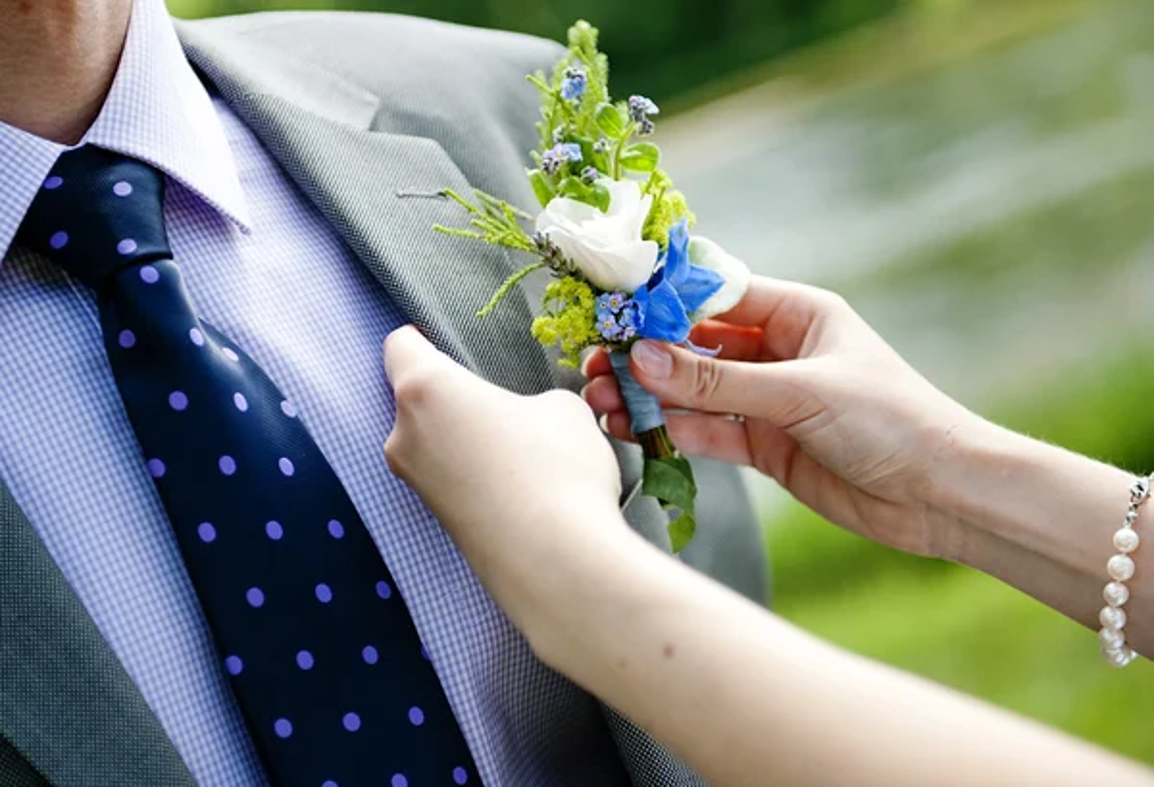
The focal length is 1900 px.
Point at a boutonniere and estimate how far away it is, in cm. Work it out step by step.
Location: (610, 249)
Edge pixels: (572, 29), (687, 541)
Size in pixels = √((687 - 572)² + (541 - 29)²) = 525 px
Physical size ≈ 15.2 cm
Depth = focal length × physical size / size in pixels = 1900 × 15.2 / 525 = 55.0 cm
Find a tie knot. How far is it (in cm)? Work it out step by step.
Location: (97, 214)
Edge pixels: (20, 228), (162, 206)
Size in pixels = √((162 - 20)² + (228 - 206)²) = 144 px
Physical size ≈ 4.1 cm
Depth = focal length × physical size / size in pixels = 1900 × 4.1 / 144 = 54.1 cm
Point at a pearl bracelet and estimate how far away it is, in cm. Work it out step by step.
Location: (1120, 580)
Edge pixels: (1110, 664), (1137, 480)
Size in pixels = √((1137 - 1110)² + (664 - 480)²) = 186 px
Physical size ≈ 5.8 cm
Depth = focal length × physical size / size in pixels = 1900 × 5.8 / 186 = 59.2 cm
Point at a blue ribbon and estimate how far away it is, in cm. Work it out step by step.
Location: (637, 397)
Edge pixels: (614, 353), (652, 428)
Size in pixels = √((652 - 614)² + (428 - 353)²) = 84 px
Physical size ≈ 2.5 cm
Depth = focal length × physical size / size in pixels = 1900 × 2.5 / 84 = 56.5 cm
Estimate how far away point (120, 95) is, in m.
0.56
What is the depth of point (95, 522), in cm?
52.7
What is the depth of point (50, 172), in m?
0.54
